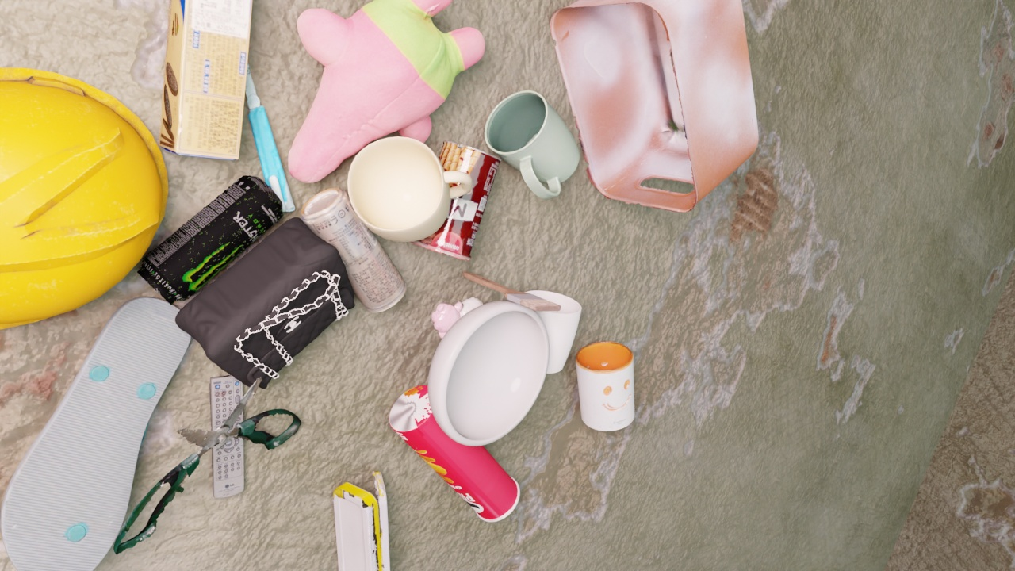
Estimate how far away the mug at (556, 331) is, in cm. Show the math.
Edge pixels: (539, 290), (558, 372)
Actual span parallel to the image plane: about 11.3 cm
Apparent span = sqrt((558 - 539)^2 + (372 - 290)^2) = 84 px
Focal length: about 730 px
Depth = focal length * actual span / apparent span = 730 * 11.3 / 84 = 98.2 cm
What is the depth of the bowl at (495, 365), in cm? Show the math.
Edge pixels: (487, 303), (487, 444)
Actual span parallel to the image plane: about 16.8 cm
Apparent span = 444 - 303 = 141 px
Depth = focal length * actual span / apparent span = 730 * 16.8 / 141 = 87.0 cm
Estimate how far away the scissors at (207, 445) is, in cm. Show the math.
Edge pixels: (113, 547), (299, 417)
Actual span parallel to the image plane: about 22.4 cm
Apparent span = sqrt((299 - 113)^2 + (547 - 417)^2) = 227 px
Depth = focal length * actual span / apparent span = 730 * 22.4 / 227 = 72.0 cm
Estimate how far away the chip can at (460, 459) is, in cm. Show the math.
Edge pixels: (399, 396), (510, 514)
Actual span parallel to the image plane: about 20.7 cm
Apparent span = sqrt((510 - 399)^2 + (514 - 396)^2) = 162 px
Depth = focal length * actual span / apparent span = 730 * 20.7 / 162 = 93.3 cm
